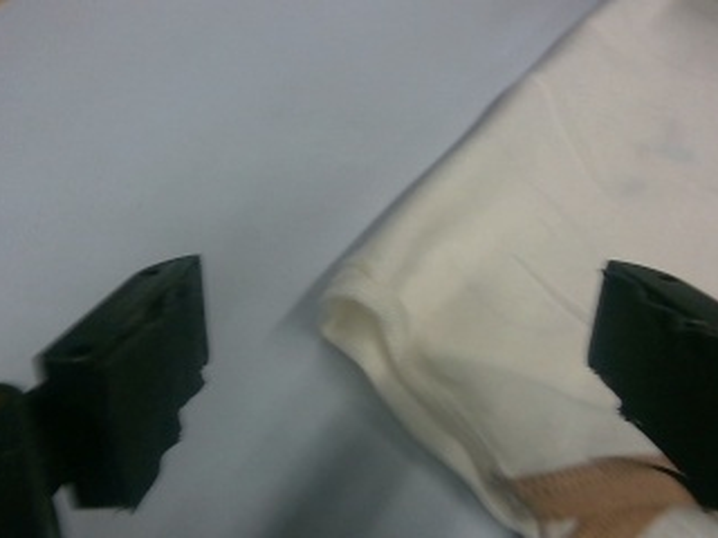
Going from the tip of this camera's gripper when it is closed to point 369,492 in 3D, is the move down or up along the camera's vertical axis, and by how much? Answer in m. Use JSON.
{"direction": "down", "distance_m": 0.052}

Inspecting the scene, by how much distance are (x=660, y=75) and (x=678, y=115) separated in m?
0.024

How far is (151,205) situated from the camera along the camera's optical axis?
0.161 metres

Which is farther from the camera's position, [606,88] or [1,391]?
[606,88]

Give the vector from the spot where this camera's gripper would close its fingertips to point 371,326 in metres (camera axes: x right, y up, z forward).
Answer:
(-0.005, -0.010, 0.035)

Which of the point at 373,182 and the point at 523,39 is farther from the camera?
the point at 523,39

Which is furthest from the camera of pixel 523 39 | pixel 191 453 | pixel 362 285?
pixel 523 39

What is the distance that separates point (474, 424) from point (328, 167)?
9.9 cm

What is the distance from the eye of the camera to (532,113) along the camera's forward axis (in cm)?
19.8

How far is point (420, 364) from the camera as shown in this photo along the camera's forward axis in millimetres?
145

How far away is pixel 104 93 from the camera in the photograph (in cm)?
17.9

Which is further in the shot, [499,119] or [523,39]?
[523,39]

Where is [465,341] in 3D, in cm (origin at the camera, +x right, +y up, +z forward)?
(3.3, -2.2, 15.0)

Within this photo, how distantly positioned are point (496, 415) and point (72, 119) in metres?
0.175

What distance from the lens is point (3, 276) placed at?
0.474 ft

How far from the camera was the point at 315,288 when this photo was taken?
0.153 meters

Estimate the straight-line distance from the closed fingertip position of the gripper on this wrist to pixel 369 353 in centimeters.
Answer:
3.6

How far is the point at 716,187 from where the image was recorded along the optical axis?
7.45 inches

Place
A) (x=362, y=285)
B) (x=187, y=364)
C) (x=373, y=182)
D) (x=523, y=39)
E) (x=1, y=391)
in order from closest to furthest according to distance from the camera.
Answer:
(x=1, y=391)
(x=187, y=364)
(x=362, y=285)
(x=373, y=182)
(x=523, y=39)

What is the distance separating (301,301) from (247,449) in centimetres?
4.5

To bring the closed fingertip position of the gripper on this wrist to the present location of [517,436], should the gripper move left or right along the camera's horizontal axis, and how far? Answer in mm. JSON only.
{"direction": "right", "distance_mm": 36}

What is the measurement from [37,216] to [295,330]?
0.302 feet

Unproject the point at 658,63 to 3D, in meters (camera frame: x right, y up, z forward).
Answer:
(0.136, 0.093, 0.220)

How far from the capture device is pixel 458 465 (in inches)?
5.25

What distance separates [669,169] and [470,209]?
0.087 m

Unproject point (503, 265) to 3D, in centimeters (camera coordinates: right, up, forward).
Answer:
(4.8, 0.1, 16.4)

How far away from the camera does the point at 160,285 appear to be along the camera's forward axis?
0.265 ft
